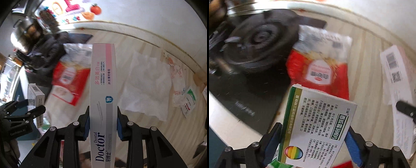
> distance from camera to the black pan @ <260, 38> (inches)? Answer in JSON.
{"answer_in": 9.7}
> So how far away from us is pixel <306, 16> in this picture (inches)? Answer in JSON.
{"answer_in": 12.6}
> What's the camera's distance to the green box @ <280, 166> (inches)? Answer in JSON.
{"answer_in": 6.2}
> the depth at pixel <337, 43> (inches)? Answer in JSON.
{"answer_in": 10.1}
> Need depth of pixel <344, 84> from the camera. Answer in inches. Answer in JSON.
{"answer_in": 8.6}
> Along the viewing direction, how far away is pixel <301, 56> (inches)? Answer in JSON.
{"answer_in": 9.1}
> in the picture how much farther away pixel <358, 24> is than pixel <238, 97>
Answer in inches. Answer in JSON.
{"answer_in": 4.4}
